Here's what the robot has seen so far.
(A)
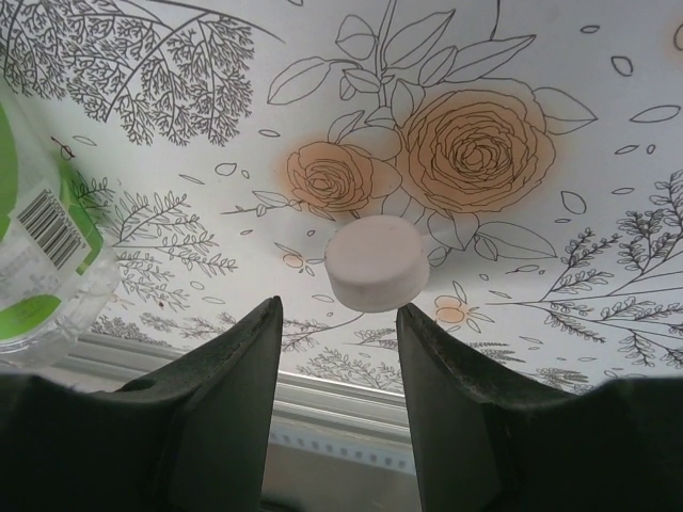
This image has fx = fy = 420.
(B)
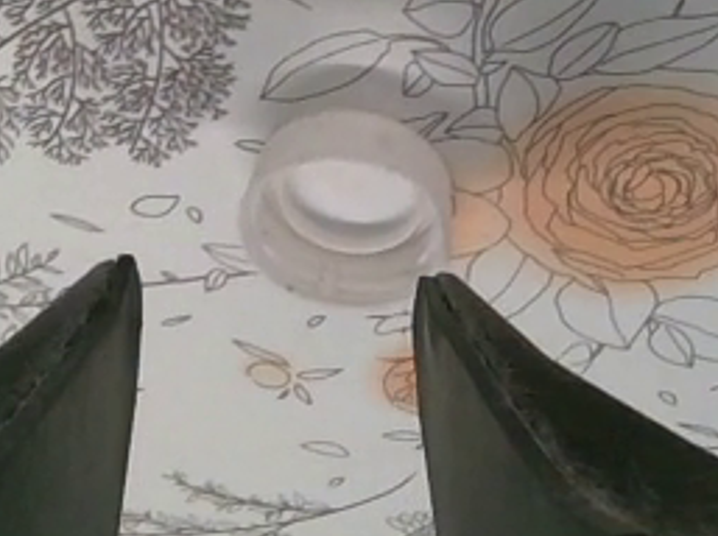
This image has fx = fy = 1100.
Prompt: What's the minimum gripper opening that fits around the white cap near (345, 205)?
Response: 3.2 centimeters

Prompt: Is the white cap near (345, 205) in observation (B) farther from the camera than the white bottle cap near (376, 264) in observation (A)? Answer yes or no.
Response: Yes

